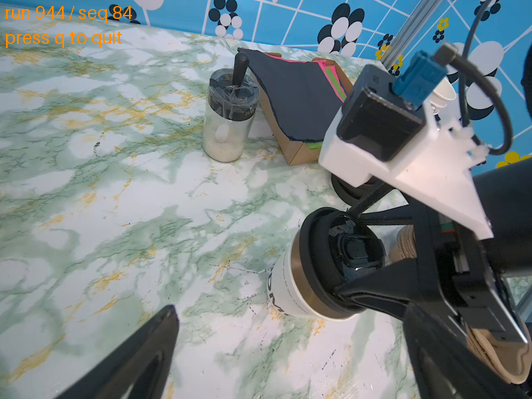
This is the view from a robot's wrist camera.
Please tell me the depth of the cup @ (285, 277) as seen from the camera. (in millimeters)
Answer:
The camera is 216 millimeters from the cup @ (285, 277).
